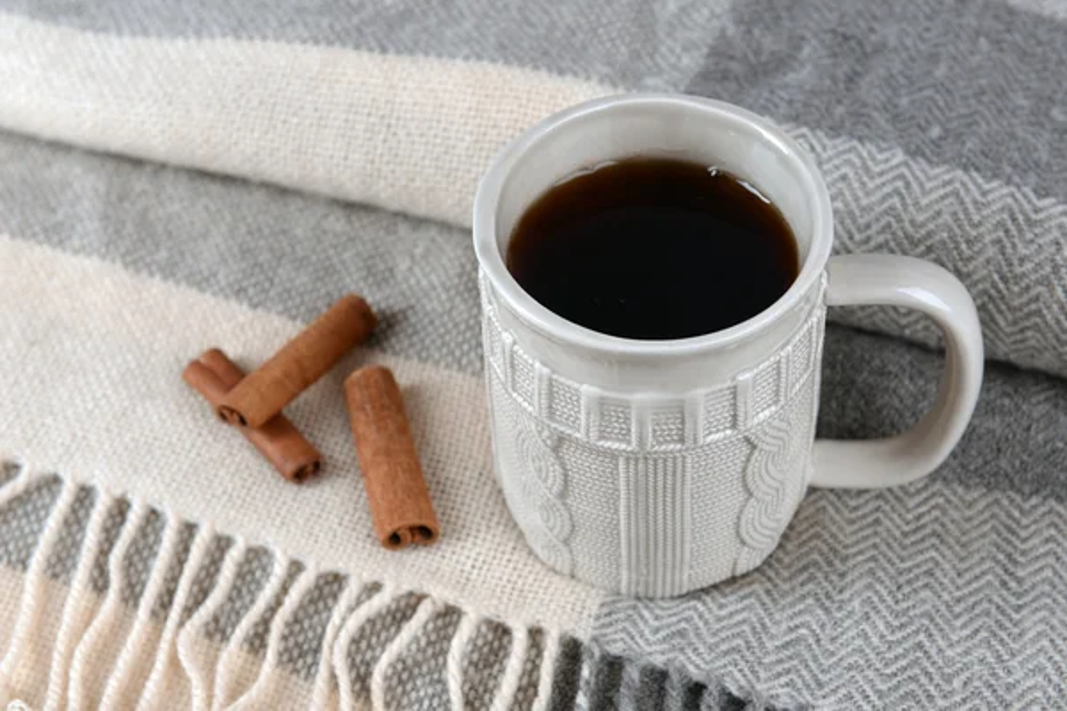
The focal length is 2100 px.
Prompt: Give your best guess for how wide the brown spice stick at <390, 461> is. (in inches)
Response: 0.7

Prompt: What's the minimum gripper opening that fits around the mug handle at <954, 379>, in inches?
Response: 1.8

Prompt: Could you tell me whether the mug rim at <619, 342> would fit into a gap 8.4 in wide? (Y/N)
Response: Y

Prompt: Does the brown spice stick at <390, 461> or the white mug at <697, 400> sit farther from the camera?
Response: brown spice stick

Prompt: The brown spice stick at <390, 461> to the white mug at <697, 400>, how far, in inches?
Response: 5.1

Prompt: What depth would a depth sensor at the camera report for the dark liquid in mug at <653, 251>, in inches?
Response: 22.0

